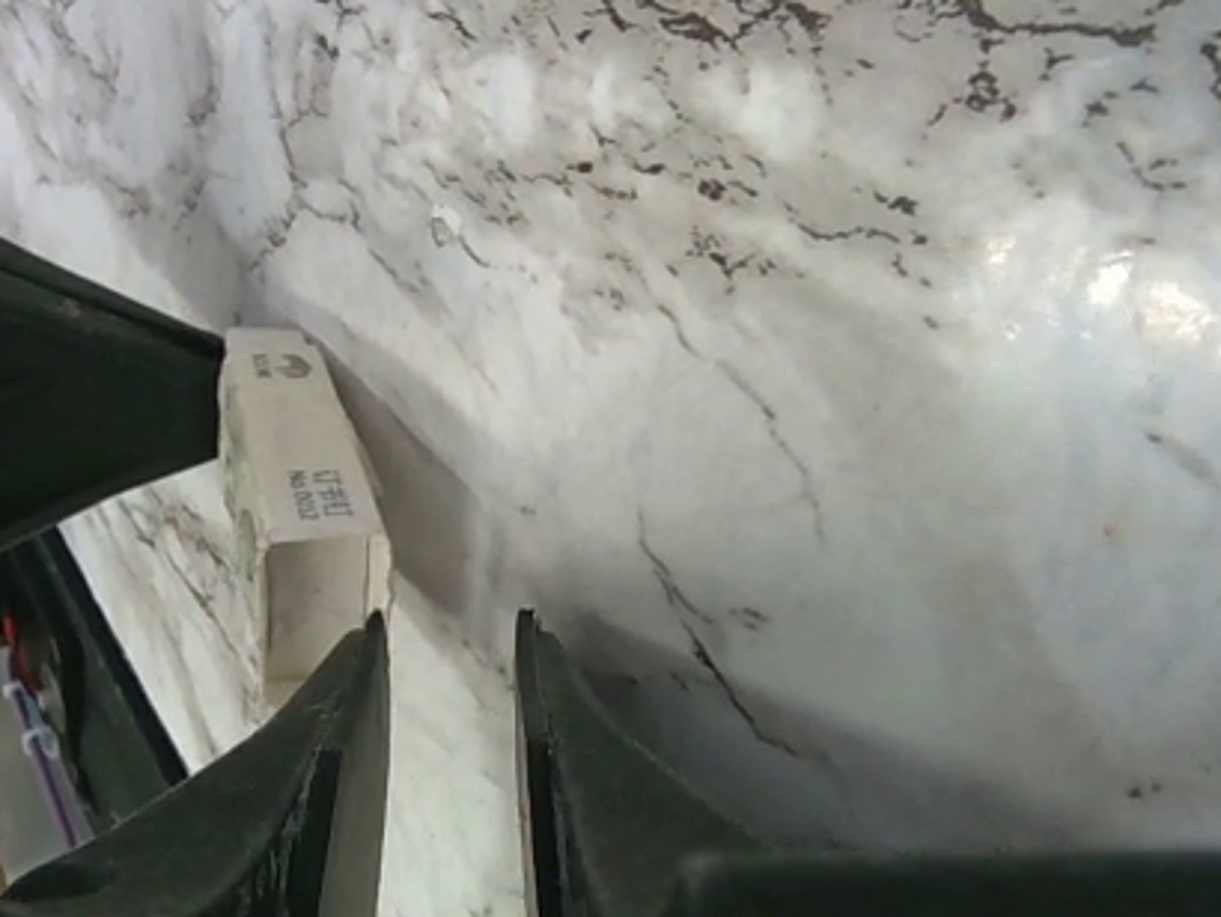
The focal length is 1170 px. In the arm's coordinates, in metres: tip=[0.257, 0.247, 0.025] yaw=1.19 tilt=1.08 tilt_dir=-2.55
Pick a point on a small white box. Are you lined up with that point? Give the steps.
Small white box: pixel (308, 531)
Where the gripper would land if it went straight down: (535, 629)
Offset right in the image ≈ -0.014 m
Offset up in the image ≈ 0.015 m
Image right, in the arm's axes = (cos(yaw), sin(yaw)) = (cos(1.19), sin(1.19)) = (0.372, 0.928)
Image up, in the arm's axes = (-sin(yaw), cos(yaw)) = (-0.928, 0.372)
Move = offset right × image right + offset up × image up = -0.014 × (0.372, 0.928) + 0.015 × (-0.928, 0.372) = (-0.019, -0.007) m
New position = tip + move = (0.257, 0.247) + (-0.019, -0.007) = (0.238, 0.240) m
Distance to move = √((-0.019)² + (-0.007)²) = 0.02025 m
Lined up (within 0.02 m)? 0.02025 ≥ 0.02, so no
